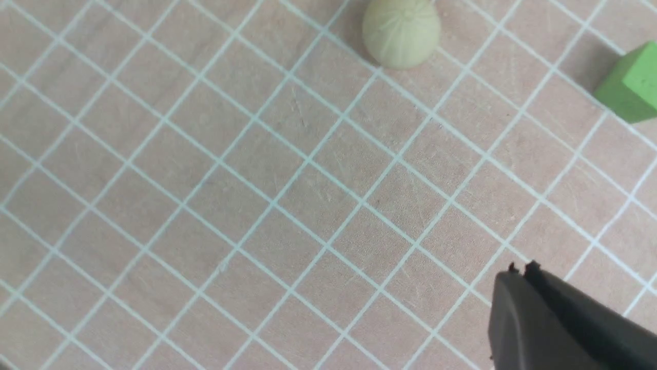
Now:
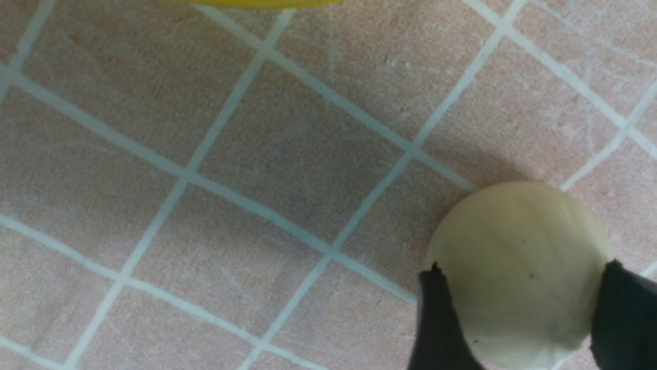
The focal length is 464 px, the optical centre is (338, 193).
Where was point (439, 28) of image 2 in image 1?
out of view
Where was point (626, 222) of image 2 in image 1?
[475, 38]
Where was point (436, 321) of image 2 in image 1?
on the gripper
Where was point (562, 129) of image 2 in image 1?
out of view
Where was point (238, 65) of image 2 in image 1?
out of view
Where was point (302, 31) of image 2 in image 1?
out of view
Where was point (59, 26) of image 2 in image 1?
out of view
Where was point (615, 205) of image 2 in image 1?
[468, 29]
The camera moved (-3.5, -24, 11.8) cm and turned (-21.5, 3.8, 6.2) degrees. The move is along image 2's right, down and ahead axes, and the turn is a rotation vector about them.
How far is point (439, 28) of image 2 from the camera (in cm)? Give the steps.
Match in image 1: out of view, so can't triangulate
Depth by eye: about 12.4 cm
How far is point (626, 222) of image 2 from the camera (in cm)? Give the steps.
Match in image 1: (475, 38)
Lens distortion: small
Corrected for the turn = (475, 38) rotated by (21.5, -3.8, -6.2) degrees = (438, -207)
Shift in y = -207 - 222 = -429 px
Pixels from centre = -207 - 193 = -400 px
Depth = (focal length * move down - pixels from centre * move ahead) / shift = (464 * (-24) - (-400) * 11.8) / (-429) = (-11136 - (-4720)) / (-429) = -6416 / (-429) = 15.0 cm
